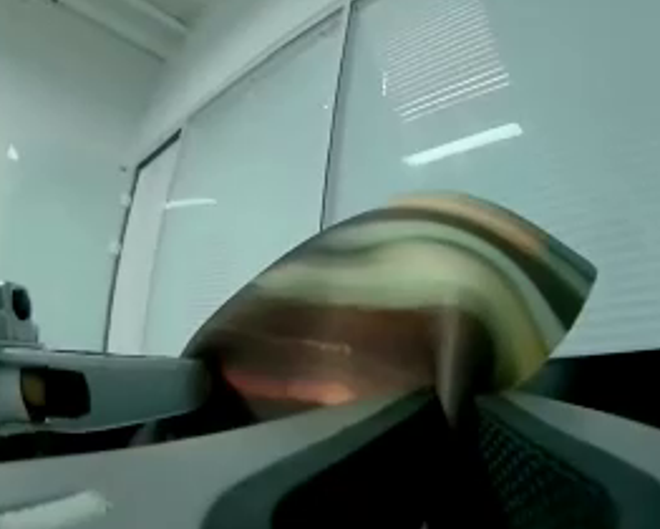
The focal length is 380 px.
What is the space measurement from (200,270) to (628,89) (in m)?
1.415

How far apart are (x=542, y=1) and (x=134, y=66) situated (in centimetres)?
317.7

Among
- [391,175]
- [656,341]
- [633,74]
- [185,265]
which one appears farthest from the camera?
[185,265]

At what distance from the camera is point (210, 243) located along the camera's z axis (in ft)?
4.696

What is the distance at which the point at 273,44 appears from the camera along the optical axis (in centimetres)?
141.1

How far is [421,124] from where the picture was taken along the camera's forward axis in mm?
782

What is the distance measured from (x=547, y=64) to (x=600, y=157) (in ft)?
0.764

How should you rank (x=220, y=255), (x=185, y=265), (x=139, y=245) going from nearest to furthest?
(x=220, y=255) → (x=185, y=265) → (x=139, y=245)

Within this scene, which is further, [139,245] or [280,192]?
[139,245]

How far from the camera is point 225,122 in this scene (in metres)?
1.609

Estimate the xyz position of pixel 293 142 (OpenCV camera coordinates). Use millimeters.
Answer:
(-121, -362, 1149)

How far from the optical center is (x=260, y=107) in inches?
54.64

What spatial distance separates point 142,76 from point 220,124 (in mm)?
1847

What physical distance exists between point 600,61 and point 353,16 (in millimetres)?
851

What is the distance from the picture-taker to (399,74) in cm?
87.0

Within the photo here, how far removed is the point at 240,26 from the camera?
1.797 m

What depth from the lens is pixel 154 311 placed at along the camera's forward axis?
176.1 cm

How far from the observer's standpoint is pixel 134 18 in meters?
2.583

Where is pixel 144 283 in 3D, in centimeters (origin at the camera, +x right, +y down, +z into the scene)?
(-94.3, 10.7, 200.5)

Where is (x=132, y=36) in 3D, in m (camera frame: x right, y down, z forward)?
(-1.609, -1.624, 2.647)

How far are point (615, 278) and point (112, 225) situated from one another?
112.95 inches

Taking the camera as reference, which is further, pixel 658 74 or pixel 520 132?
pixel 520 132

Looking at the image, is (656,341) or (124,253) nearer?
(656,341)
